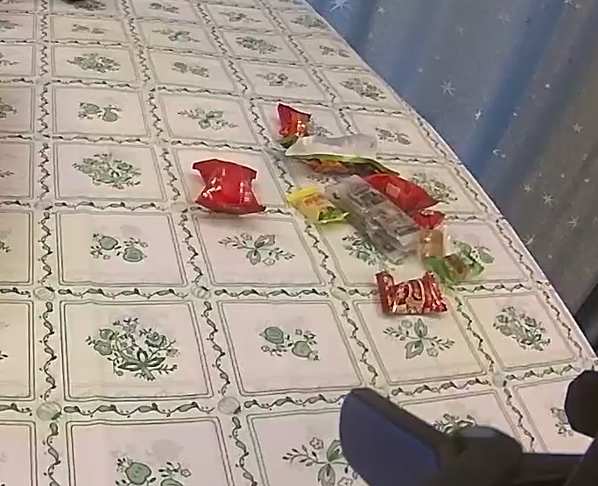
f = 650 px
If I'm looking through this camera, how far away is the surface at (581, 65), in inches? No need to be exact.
about 49in
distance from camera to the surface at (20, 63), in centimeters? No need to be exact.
about 58cm
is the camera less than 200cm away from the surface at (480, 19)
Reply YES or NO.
YES
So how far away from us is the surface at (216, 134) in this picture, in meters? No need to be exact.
about 0.58m
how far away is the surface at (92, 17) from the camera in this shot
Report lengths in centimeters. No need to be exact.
about 70cm
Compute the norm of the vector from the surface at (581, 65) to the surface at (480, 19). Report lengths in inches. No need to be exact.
about 13in
